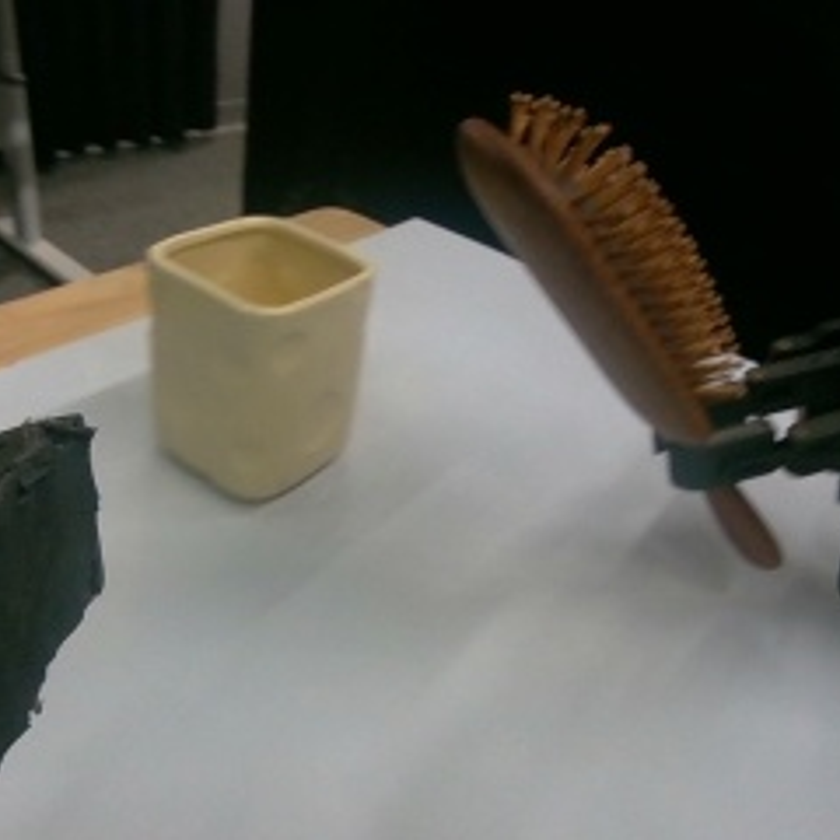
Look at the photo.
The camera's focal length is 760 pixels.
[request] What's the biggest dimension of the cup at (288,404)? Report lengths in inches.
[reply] 5.4 inches.
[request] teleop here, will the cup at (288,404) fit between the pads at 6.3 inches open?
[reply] Yes.
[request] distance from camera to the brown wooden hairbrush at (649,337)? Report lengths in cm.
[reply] 24.9 centimeters.
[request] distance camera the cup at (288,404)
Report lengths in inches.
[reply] 13.3 inches.
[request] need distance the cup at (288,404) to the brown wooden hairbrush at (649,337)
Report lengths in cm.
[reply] 16.0 centimeters.
